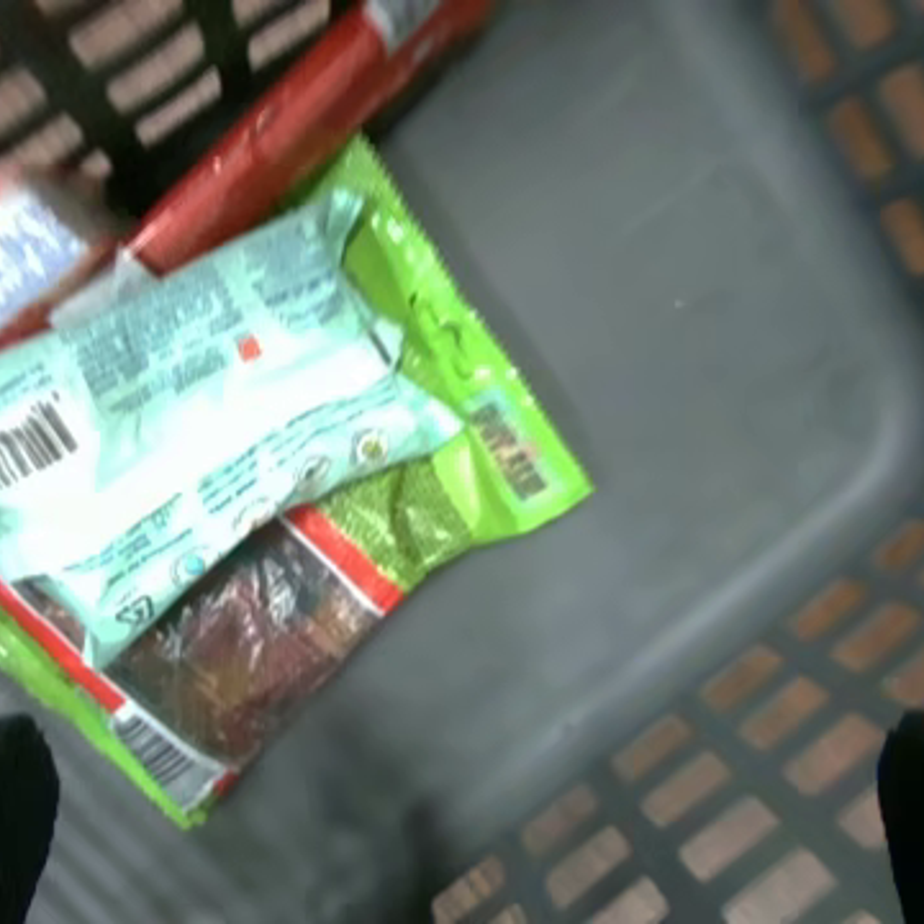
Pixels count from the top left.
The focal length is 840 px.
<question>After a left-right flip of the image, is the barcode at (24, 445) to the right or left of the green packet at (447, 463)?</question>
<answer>right</answer>
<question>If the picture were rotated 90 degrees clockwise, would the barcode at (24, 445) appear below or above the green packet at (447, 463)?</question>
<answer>above</answer>
